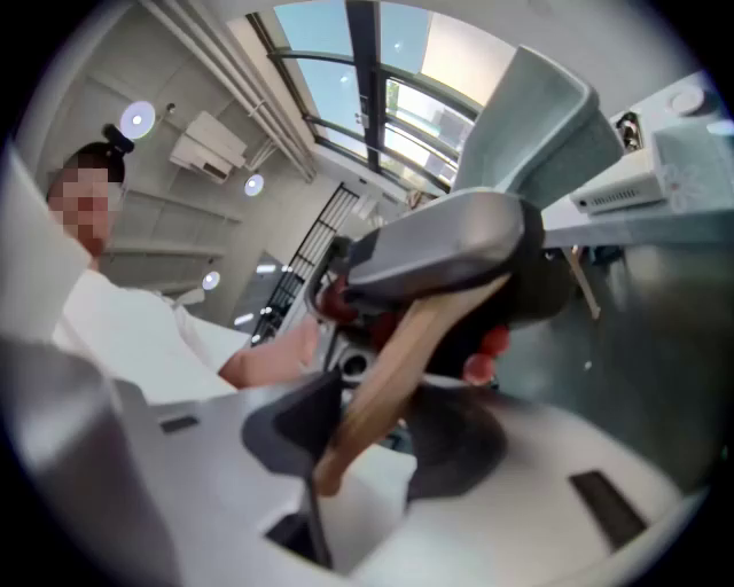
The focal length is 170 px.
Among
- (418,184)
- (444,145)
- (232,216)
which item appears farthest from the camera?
(232,216)

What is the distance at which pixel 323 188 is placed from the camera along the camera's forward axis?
207.34 inches

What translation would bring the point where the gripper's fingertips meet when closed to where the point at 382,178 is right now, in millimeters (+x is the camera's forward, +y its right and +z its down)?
(3777, 344, -2829)

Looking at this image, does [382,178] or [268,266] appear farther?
[268,266]

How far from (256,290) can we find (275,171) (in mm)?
4395

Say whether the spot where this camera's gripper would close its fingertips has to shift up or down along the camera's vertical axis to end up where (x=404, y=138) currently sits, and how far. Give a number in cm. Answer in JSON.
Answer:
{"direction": "up", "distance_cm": 246.8}

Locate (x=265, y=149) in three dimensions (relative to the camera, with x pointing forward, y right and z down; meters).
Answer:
(3.377, -2.701, -3.651)

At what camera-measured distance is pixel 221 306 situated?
5.750m

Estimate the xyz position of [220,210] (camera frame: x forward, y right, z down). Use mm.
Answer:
(4256, -4756, -2535)

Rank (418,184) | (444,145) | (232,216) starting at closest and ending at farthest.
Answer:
1. (444,145)
2. (418,184)
3. (232,216)

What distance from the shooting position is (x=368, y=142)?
279.4 cm

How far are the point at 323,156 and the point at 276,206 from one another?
2.576m

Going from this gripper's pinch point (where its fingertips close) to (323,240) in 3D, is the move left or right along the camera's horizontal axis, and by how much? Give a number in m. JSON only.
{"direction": "left", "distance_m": 1.451}

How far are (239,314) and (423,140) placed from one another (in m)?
7.938

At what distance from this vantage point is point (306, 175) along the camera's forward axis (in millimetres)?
4952

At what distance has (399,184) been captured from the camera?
3854mm

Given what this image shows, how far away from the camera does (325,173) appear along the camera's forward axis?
17.016 feet

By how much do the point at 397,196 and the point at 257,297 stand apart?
19.580 ft

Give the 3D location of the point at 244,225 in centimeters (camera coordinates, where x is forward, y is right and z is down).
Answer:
(540.4, -460.7, -237.8)

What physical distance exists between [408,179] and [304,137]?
2948 millimetres

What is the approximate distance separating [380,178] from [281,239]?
3.800 metres

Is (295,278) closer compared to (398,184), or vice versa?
(398,184)

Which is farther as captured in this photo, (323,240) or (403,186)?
(323,240)

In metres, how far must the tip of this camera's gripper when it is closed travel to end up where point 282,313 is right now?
6.678

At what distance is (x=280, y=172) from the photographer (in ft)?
16.894

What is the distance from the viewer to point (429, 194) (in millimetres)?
3145

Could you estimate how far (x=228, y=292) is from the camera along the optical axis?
569.9cm
